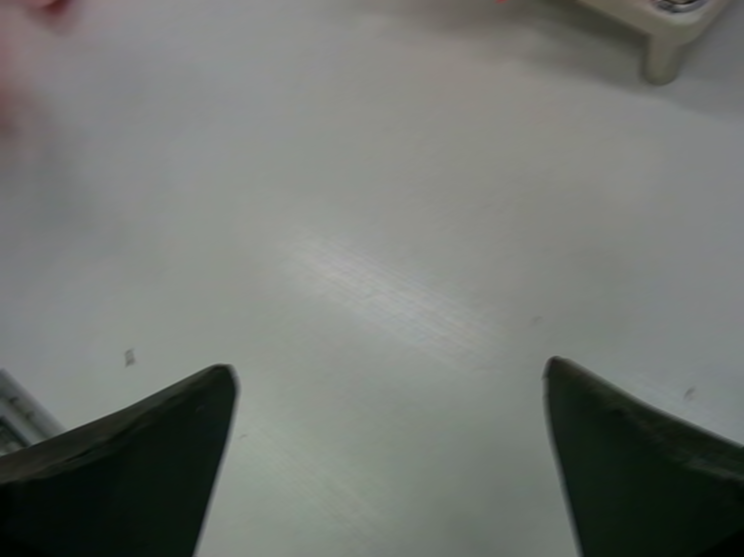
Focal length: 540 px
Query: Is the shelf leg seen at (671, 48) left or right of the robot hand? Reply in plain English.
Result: For the shelf leg seen at (671, 48), it's right.
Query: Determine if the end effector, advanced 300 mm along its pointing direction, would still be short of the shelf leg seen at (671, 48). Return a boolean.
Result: false
